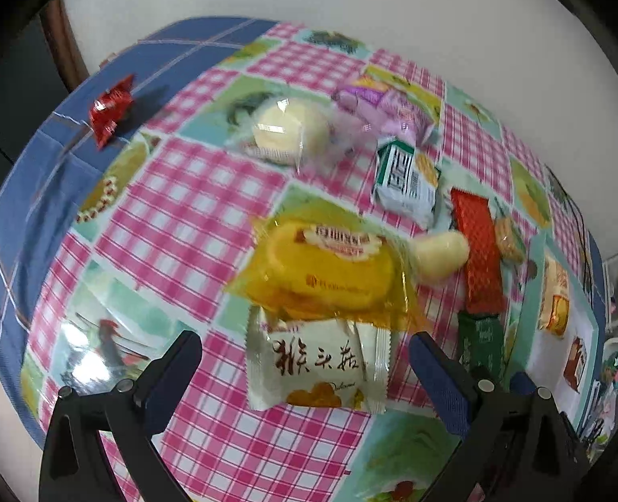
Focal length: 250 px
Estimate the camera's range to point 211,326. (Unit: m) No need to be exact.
0.14m
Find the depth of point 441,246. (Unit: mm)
155mm
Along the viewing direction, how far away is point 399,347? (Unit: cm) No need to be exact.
16cm
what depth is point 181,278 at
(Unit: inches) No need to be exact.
6in
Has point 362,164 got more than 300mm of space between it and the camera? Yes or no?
no
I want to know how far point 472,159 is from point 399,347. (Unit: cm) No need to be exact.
24cm
